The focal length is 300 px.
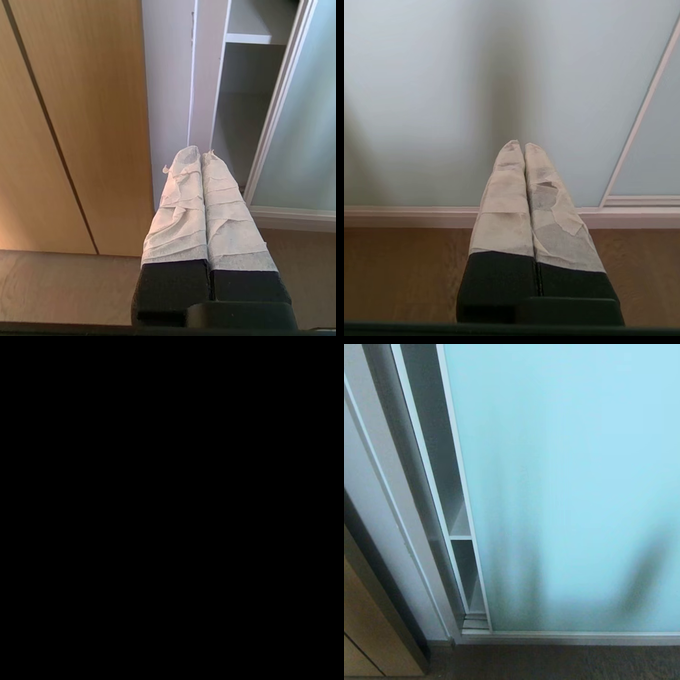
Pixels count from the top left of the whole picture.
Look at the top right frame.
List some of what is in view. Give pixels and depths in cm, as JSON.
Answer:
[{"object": "white bottom track", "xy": [403, 216], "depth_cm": 84.9}]

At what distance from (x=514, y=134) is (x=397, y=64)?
10.76 inches

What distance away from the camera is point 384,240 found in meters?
0.853

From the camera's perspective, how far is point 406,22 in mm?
479

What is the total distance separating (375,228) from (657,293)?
823 mm

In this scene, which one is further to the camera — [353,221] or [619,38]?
[353,221]

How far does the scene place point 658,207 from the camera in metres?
0.915

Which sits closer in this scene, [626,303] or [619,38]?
[619,38]

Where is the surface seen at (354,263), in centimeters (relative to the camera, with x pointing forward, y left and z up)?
(79.7, 43.5, -26.5)

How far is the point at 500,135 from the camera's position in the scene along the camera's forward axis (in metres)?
0.663

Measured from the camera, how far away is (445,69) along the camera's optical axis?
0.542m

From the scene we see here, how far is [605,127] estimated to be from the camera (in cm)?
66.4

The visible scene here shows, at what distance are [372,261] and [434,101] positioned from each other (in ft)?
1.656

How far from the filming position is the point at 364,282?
0.766 meters

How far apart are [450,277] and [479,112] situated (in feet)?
1.494

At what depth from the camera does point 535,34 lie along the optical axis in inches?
19.89

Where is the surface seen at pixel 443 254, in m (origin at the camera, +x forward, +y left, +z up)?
(0.837, 0.196, -0.245)
